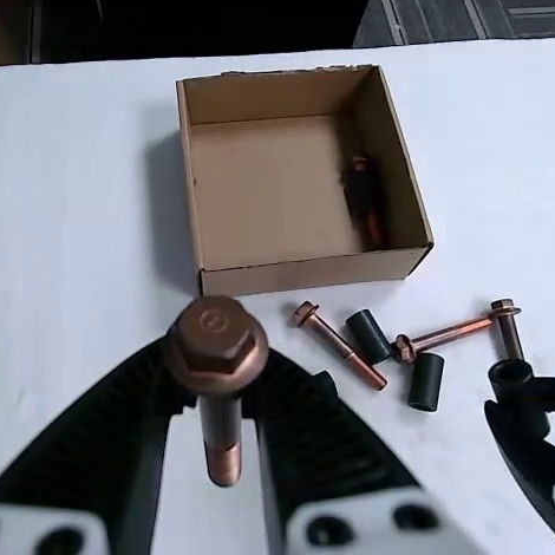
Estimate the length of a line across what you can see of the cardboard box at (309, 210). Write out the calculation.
Physical size ~ 15.7 cm
Edge pixels: (295, 71), (317, 286)
Size in pixels = sqrt((317 - 295)**2 + (286 - 71)**2) = 216 px
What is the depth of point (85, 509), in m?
0.080
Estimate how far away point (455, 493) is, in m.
0.319
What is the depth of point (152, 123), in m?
0.411
